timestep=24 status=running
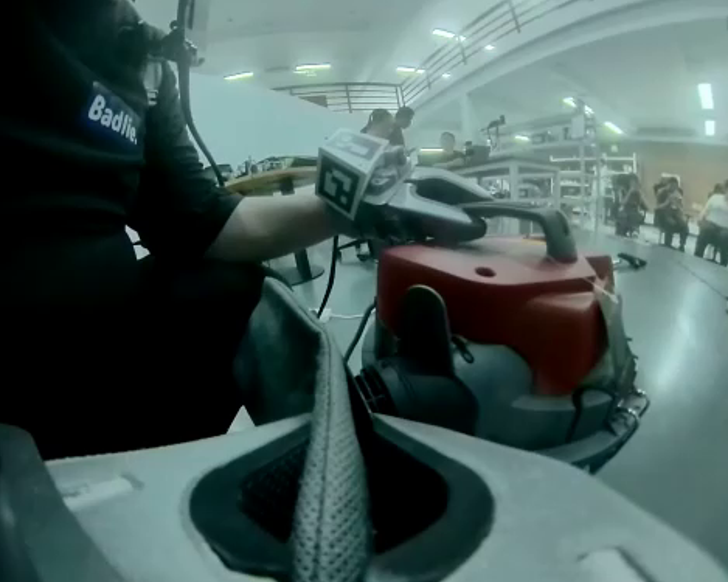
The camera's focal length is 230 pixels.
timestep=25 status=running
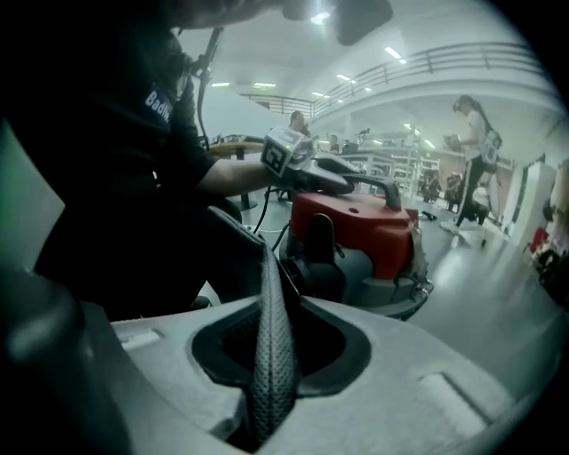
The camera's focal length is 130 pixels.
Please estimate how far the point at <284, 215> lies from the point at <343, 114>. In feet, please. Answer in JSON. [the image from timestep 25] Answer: {"result_ft": 16.3}
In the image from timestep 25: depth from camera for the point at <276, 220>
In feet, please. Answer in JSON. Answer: {"result_ft": 4.1}
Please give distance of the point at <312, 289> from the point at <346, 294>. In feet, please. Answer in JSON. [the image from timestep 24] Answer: {"result_ft": 0.9}
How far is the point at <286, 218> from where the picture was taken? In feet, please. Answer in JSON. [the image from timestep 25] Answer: {"result_ft": 4.3}
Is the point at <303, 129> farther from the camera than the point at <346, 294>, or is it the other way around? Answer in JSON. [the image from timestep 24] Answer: {"result": "point at <303, 129>"}
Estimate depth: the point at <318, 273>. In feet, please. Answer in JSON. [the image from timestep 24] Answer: {"result_ft": 5.8}
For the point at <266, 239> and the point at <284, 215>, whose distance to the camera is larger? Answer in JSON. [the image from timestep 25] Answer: {"result": "point at <284, 215>"}
